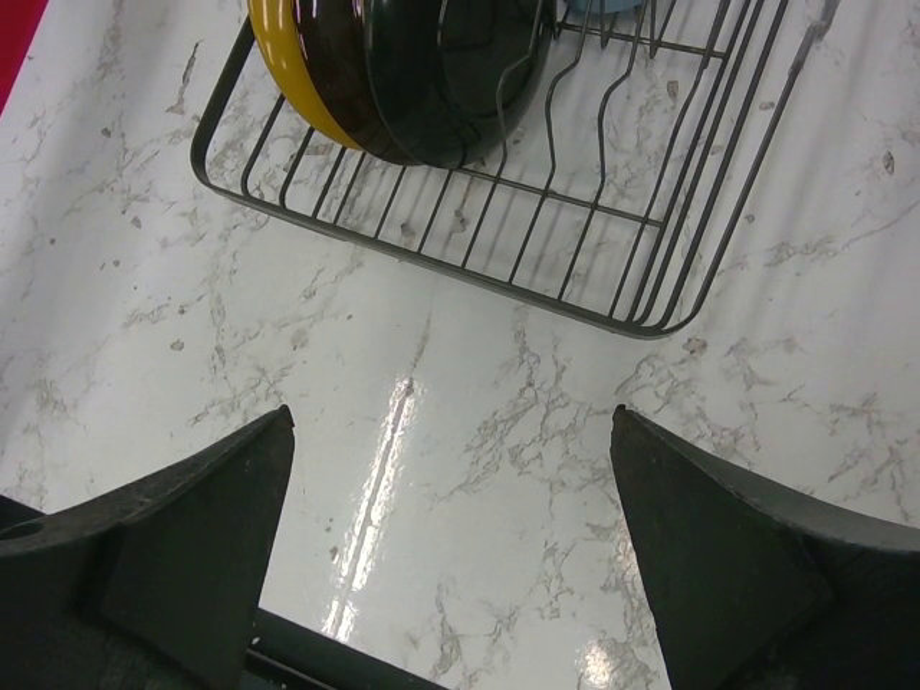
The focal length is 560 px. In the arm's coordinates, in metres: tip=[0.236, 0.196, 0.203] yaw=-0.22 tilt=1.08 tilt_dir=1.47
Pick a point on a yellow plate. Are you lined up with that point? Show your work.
Yellow plate: pixel (305, 101)
Going straight down, the gripper lands at: (523, 446)
Offset right in the image: about -0.099 m
Offset up in the image: about 0.176 m
Image right, in the arm's axes = (cos(yaw), sin(yaw)) = (cos(-0.22), sin(-0.22)) = (0.976, -0.218)
Image up, in the arm's axes = (-sin(yaw), cos(yaw)) = (0.218, 0.976)
Move = offset right * image right + offset up * image up = -0.099 * (0.976, -0.218) + 0.176 * (0.218, 0.976) = (-0.058, 0.193) m
Target = tip + move = (0.236, 0.196) + (-0.058, 0.193) = (0.178, 0.389) m
Length of the move = sqrt((-0.058)^2 + 0.193^2) = 0.202 m
Lined up (within 0.02 m)? 0.202 >= 0.02, so no
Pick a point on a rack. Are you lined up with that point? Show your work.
Rack: pixel (598, 219)
Going straight down, the gripper lands at: (523, 446)
Offset right in the image: about 0.050 m
Offset up in the image: about 0.136 m
Image right, in the arm's axes = (cos(yaw), sin(yaw)) = (cos(-0.22), sin(-0.22)) = (0.976, -0.218)
Image up, in the arm's axes = (-sin(yaw), cos(yaw)) = (0.218, 0.976)
Move = offset right * image right + offset up * image up = 0.050 * (0.976, -0.218) + 0.136 * (0.218, 0.976) = (0.078, 0.122) m
Target = tip + move = (0.236, 0.196) + (0.078, 0.122) = (0.314, 0.318) m
Length of the move = sqrt(0.078^2 + 0.122^2) = 0.145 m
Lined up (within 0.02 m)? 0.145 >= 0.02, so no
